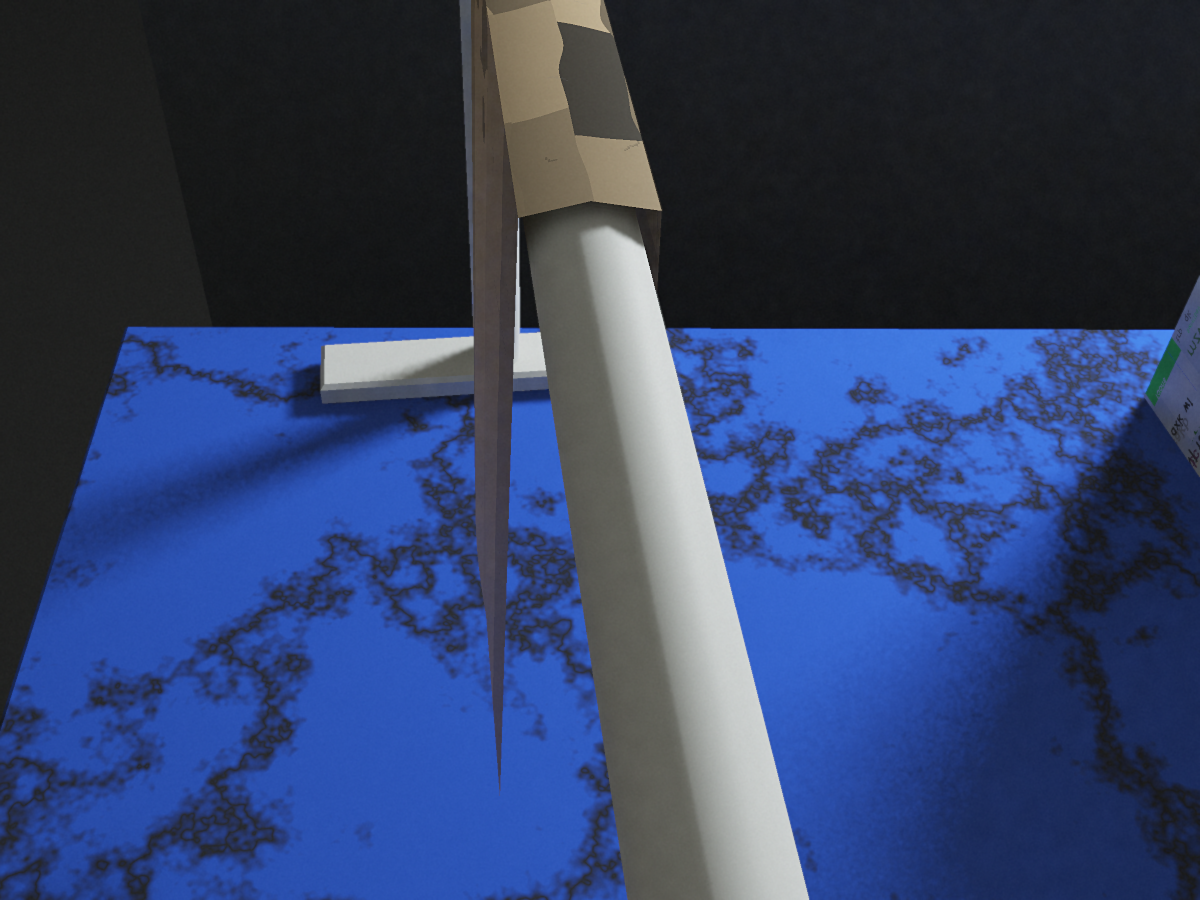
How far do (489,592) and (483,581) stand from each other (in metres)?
0.032

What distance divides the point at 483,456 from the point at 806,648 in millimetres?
197

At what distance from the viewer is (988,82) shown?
2.426ft

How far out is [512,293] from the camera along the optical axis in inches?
9.61

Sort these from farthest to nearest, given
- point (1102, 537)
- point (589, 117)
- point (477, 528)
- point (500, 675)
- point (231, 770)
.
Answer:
point (1102, 537), point (231, 770), point (477, 528), point (500, 675), point (589, 117)

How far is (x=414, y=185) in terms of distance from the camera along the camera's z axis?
0.774m

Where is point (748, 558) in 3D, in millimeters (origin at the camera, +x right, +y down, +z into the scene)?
(61, 45, 543)

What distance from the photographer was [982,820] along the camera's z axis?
465 mm

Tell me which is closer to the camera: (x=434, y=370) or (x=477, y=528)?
(x=477, y=528)

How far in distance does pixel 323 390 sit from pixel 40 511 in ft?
3.164

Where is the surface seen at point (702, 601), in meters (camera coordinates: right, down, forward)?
(0.013, 0.020, 0.171)

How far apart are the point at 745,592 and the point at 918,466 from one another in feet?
0.359

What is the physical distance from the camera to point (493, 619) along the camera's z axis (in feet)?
1.171

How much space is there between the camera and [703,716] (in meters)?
0.158

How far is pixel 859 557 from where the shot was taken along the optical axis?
546mm

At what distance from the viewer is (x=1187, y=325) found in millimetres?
580

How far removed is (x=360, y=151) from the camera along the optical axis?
2.480 ft

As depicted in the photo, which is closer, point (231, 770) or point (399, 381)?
point (231, 770)

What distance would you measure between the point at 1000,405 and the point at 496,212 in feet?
1.304

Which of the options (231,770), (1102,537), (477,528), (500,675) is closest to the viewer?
(500,675)

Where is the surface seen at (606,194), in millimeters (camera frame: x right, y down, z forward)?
(1, -44, 227)

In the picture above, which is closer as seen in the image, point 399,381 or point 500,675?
point 500,675

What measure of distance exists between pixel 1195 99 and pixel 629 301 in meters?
0.660
